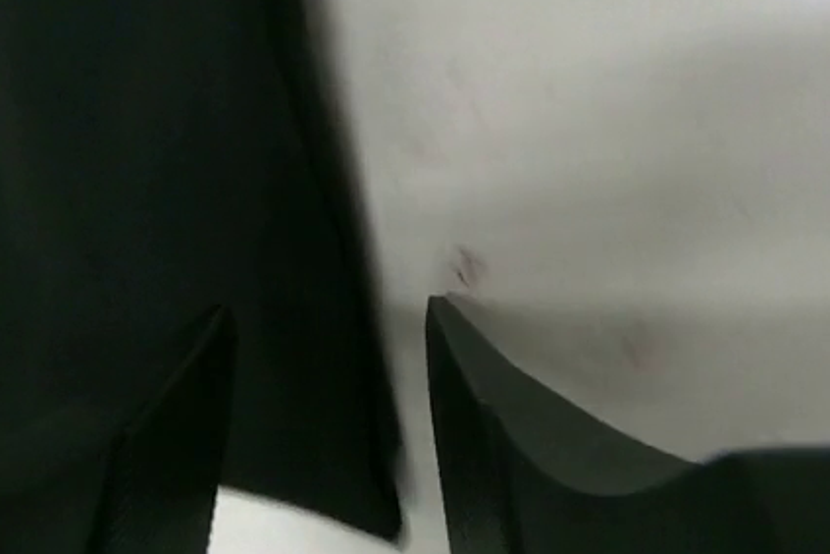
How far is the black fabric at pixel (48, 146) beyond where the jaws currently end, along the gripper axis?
~2.2 inches
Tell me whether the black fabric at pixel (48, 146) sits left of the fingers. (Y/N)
Y
